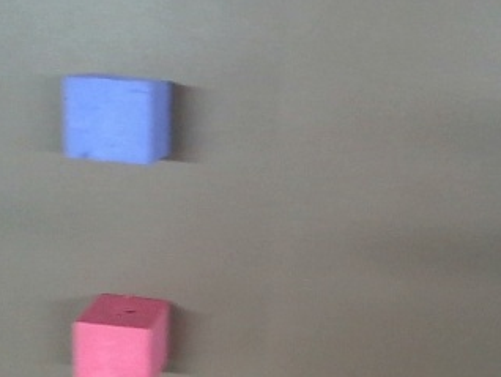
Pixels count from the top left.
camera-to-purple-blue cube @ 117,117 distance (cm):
43
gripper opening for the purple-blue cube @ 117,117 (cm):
8
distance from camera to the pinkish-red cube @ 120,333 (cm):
48
